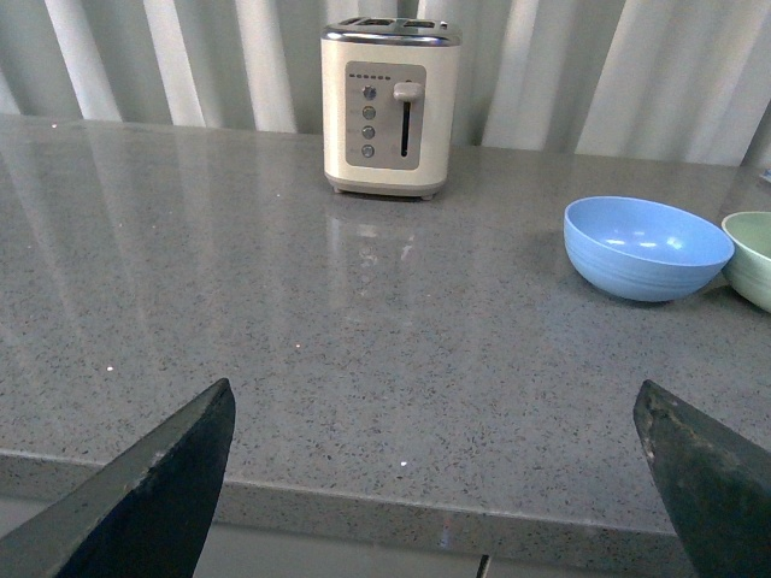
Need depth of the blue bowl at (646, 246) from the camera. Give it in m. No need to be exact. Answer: 0.45
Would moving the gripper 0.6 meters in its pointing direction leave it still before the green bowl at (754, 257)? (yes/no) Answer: No.
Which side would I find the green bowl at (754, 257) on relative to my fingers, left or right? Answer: right
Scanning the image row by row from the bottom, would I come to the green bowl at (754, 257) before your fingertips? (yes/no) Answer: No.
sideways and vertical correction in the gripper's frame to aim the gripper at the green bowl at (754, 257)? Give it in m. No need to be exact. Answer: 0.28 right and 0.09 down
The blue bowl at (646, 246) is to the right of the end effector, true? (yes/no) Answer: Yes.
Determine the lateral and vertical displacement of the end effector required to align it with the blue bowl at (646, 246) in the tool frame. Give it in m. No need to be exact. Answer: 0.24 right and 0.11 down
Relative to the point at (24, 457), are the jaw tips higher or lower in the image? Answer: Higher.
